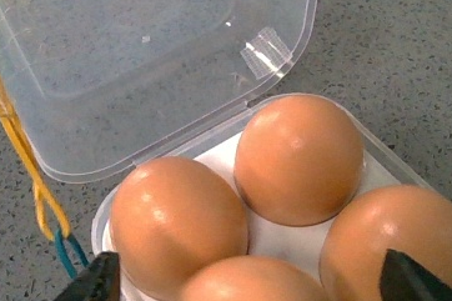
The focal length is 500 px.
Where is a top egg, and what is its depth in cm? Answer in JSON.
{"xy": [299, 160], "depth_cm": 14.6}
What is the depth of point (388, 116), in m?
0.22
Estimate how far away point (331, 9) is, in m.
0.27
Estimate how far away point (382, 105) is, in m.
0.22
